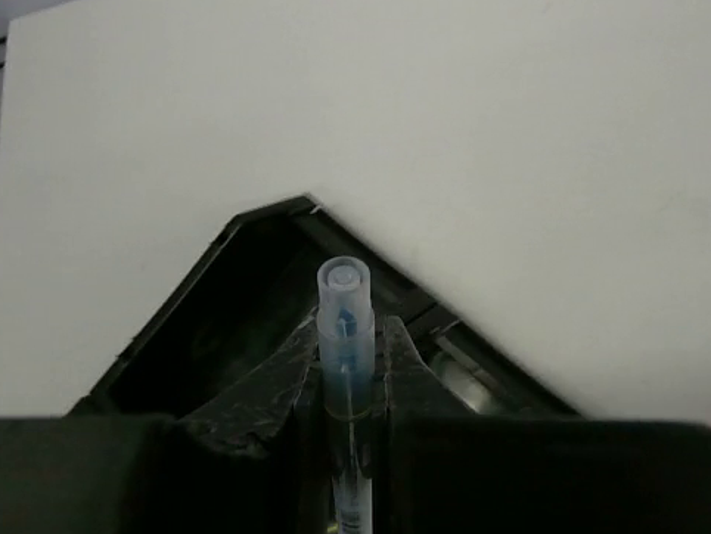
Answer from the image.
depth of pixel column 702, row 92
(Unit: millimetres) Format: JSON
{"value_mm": 379}
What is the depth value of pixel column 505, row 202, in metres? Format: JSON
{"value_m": 0.397}
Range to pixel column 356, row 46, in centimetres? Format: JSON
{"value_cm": 46.6}
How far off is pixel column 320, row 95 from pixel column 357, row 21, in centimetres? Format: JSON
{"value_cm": 7.1}
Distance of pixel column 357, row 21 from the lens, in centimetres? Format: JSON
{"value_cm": 47.2}
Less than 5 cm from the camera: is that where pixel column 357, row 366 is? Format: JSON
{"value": false}
